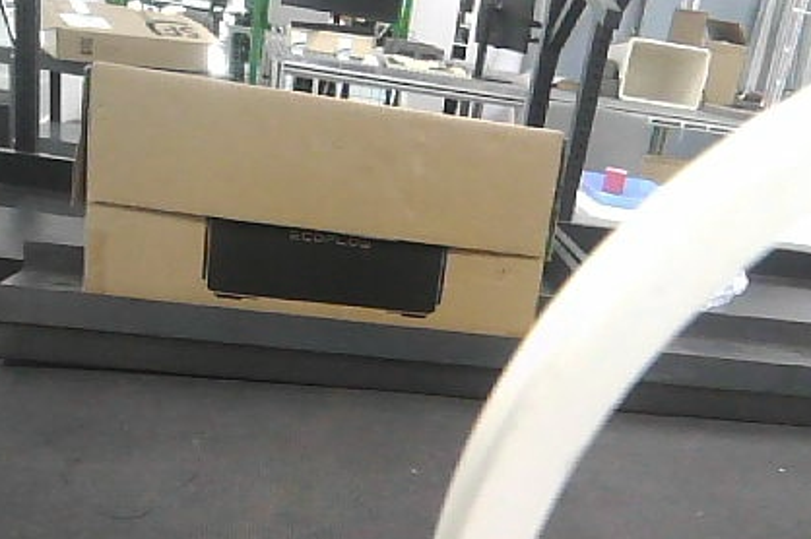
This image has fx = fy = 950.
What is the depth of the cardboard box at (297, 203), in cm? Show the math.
True span ≈ 44.8 cm
Edge pixels: (87, 176), (547, 237)
Span in the image = sqrt((547 - 87)^2 + (237 - 176)^2) = 464 px
Depth = focal length * true span / span in the image = 950 * 44.8 / 464 = 91.7 cm
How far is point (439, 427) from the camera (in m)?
0.94
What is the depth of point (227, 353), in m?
0.95
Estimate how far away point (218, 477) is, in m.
0.79
